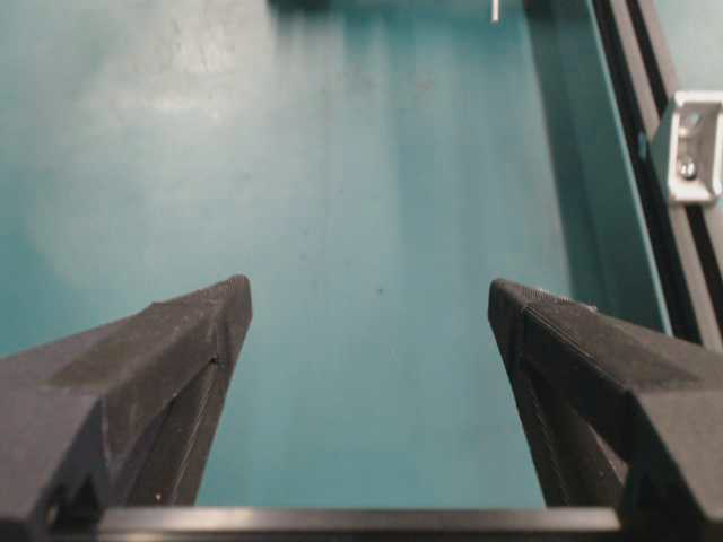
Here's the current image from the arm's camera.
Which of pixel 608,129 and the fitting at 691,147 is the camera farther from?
pixel 608,129

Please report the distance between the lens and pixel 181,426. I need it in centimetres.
12.1 cm

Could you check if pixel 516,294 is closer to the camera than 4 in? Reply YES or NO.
NO

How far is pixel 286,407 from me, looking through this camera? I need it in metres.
0.252 m

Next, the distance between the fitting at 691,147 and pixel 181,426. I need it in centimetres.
22.0 cm

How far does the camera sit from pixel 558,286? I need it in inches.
10.9 in

